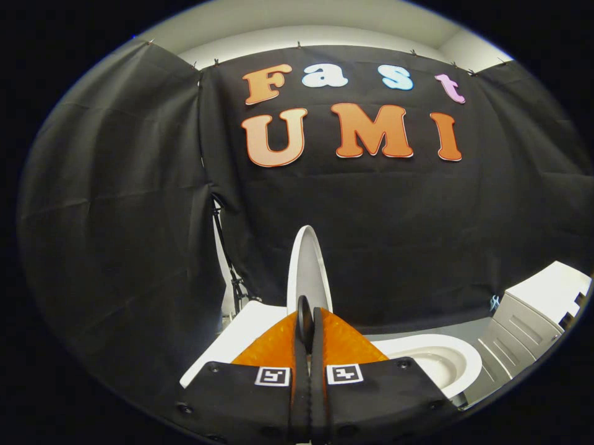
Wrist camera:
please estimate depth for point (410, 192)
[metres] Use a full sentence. The range from the camera to point (410, 192) is 0.894 m.
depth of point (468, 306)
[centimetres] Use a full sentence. In camera coordinates, point (468, 306) has a depth of 93.1 cm.
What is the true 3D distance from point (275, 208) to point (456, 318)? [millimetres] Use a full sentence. Between point (275, 208) and point (456, 318), the distance is 1512 mm.
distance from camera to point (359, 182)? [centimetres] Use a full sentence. Point (359, 182) is at a depth of 93.7 cm.
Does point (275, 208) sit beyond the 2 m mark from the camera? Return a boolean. False
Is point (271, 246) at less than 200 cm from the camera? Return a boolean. True
